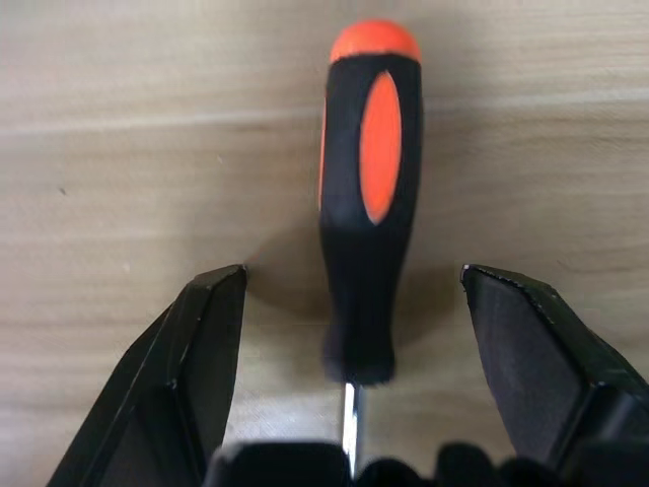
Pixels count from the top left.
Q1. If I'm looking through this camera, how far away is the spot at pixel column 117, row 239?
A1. Depth: 0.111 m.

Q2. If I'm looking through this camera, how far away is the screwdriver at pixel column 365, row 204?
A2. Depth: 0.091 m.

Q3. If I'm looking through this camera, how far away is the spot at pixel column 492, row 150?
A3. Depth: 0.112 m.

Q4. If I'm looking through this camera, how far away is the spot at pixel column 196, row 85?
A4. Depth: 0.111 m.

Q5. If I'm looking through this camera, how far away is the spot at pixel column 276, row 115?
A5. Depth: 0.110 m.

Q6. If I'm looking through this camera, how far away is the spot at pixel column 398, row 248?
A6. Depth: 0.093 m.

